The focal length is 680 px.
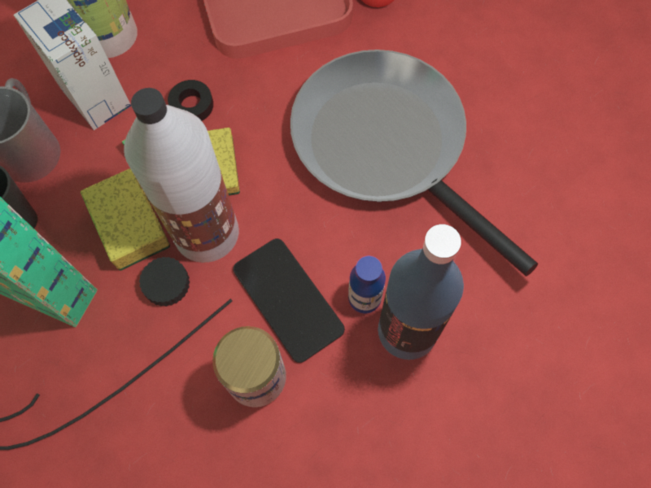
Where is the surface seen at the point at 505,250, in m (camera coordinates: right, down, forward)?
(0.221, 0.008, 0.828)

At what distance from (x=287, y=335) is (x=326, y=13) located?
0.513 meters

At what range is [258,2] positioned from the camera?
1055 millimetres

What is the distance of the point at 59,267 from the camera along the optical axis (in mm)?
774

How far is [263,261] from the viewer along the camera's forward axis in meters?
0.889

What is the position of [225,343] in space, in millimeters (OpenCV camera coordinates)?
(-111, 110, 744)

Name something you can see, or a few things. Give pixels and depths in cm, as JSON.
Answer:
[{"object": "can", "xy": [250, 366], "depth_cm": 73.5}, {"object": "bottle", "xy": [421, 295], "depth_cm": 65.0}, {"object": "box", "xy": [74, 59], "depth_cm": 85.1}]

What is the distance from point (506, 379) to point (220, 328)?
1.192 ft

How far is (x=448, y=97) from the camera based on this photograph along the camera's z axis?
0.948 m

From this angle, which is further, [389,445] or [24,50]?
[24,50]

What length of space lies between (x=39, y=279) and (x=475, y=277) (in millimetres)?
530

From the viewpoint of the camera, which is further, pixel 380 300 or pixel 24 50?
pixel 24 50

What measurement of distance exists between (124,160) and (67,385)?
1.043 ft

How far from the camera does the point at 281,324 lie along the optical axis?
2.811 feet

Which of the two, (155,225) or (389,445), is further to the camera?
(155,225)

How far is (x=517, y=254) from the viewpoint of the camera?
820 mm

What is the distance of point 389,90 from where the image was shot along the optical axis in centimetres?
99.0

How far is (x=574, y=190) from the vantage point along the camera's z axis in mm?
930
